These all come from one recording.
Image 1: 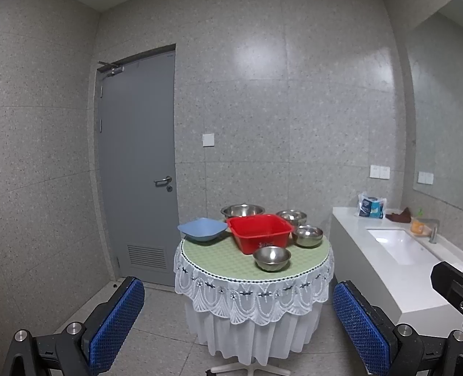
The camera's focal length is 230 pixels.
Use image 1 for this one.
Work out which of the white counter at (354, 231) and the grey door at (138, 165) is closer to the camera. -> the white counter
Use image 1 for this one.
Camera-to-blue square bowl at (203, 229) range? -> roughly 0.94m
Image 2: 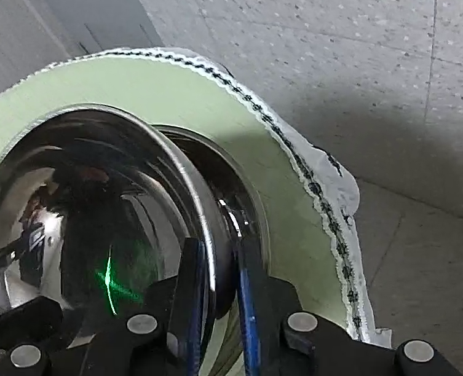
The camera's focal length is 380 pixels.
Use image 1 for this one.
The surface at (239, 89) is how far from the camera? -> roughly 1.49m
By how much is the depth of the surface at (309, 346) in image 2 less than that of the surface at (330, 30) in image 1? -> 1.19m
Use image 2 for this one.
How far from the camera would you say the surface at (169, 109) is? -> roughly 0.28m
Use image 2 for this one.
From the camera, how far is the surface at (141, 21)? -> roughly 1.21m
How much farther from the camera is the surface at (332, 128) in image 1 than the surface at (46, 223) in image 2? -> 1.24m
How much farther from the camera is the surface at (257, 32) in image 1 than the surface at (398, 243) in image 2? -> 0.35m
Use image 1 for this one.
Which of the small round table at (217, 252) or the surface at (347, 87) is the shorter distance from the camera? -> the small round table at (217, 252)
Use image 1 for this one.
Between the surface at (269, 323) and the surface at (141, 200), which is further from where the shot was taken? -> the surface at (141, 200)
